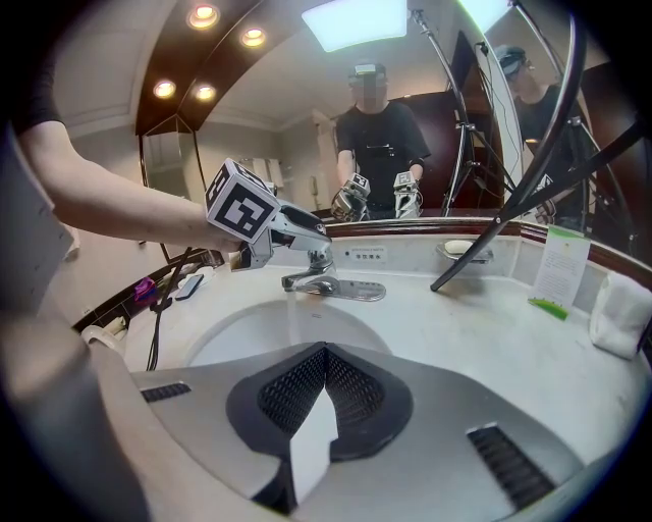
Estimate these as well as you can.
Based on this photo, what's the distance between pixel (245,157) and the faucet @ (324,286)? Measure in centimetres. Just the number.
178.8
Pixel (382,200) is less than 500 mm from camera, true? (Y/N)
N
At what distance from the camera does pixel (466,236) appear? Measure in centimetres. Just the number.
25.6
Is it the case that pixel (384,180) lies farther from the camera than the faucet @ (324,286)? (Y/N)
Y
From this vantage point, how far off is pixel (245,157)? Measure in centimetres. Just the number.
132.1
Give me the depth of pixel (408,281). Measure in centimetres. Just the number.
33.3
